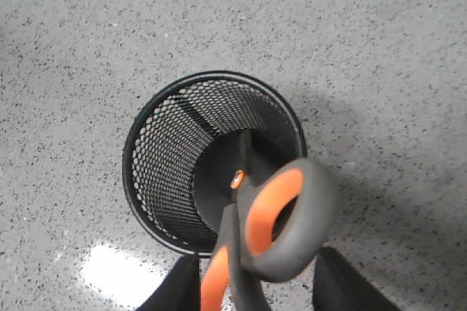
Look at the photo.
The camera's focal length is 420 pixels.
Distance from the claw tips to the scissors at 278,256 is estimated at 2.0 cm.
